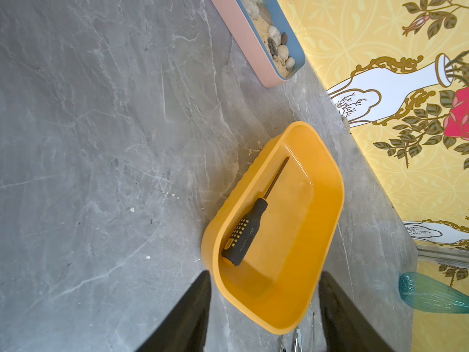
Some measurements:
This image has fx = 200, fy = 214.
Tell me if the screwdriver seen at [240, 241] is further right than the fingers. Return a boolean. false
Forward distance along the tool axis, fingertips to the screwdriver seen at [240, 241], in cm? 12.4 centimeters
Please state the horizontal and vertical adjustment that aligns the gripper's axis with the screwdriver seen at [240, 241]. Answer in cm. 2.8 centimeters to the left, 10.0 centimeters down
